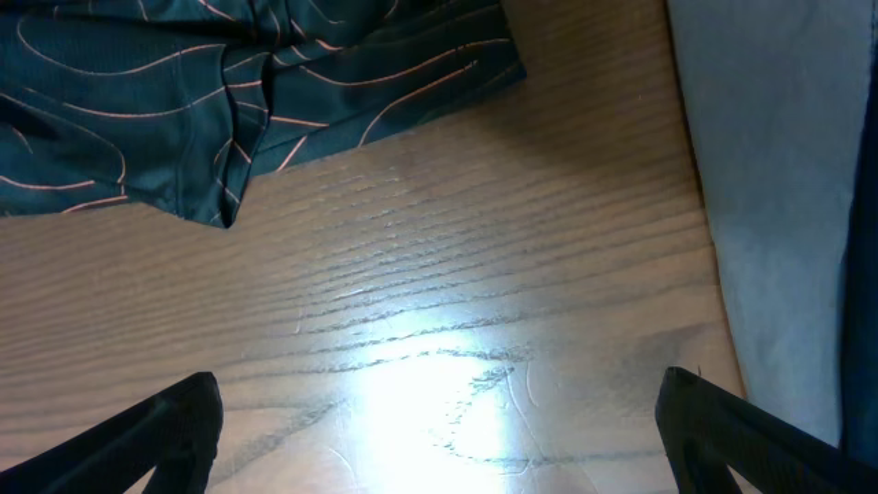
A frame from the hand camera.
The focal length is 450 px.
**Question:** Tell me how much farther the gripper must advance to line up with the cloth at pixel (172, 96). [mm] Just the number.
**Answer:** 121

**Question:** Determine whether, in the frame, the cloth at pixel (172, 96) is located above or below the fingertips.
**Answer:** above

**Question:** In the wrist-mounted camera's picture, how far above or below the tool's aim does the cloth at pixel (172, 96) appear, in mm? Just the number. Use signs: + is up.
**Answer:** 51

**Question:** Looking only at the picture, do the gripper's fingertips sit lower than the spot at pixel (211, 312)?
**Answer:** yes

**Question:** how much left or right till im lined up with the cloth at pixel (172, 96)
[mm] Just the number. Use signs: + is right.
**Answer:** -111

